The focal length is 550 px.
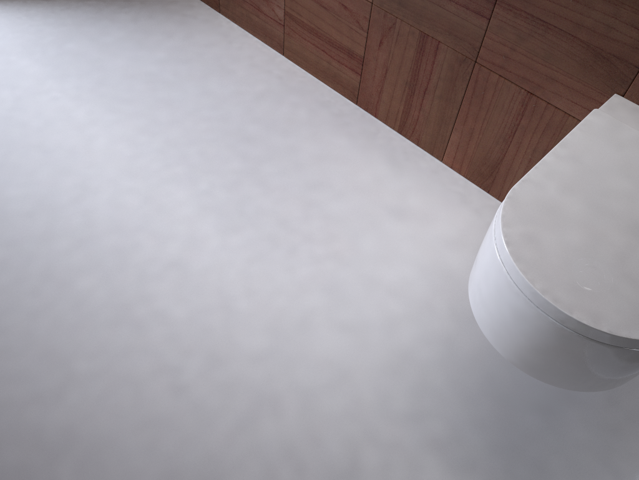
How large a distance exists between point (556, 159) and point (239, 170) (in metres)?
0.81

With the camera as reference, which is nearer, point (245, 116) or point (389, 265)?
point (389, 265)

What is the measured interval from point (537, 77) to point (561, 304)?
634 millimetres

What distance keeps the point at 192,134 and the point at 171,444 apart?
836 mm

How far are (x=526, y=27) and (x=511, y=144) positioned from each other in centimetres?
28

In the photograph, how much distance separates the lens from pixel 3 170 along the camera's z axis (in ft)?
4.54

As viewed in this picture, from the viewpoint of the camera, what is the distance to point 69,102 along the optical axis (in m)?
1.56

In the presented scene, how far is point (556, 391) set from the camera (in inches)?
44.4

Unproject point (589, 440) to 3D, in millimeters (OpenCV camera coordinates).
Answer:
(522, 386, 1069)

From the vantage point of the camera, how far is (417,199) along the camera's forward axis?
4.67 feet

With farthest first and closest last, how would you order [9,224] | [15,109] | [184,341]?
1. [15,109]
2. [9,224]
3. [184,341]

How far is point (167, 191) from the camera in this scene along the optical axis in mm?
1381

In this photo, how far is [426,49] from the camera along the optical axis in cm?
134

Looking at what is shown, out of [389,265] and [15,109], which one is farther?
[15,109]

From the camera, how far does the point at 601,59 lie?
1.06 meters

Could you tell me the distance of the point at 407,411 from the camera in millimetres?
1078

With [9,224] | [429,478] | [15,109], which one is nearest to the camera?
[429,478]

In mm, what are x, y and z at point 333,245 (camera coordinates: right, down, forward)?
(33, 13, 1314)

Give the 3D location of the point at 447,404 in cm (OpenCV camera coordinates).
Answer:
(25, 32, 109)

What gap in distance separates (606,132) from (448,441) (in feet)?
2.06

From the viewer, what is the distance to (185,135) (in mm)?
1507

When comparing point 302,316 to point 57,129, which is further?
point 57,129

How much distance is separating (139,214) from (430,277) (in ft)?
2.32
